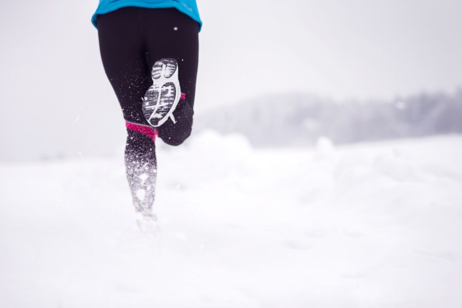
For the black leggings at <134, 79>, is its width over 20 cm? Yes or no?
Yes
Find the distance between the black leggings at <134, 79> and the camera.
The black leggings at <134, 79> sits about 136.5 cm away.
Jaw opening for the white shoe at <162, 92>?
11.7 cm
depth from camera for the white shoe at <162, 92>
I'd say 127.9 cm.
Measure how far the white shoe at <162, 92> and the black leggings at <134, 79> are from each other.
About 16.2 cm apart.
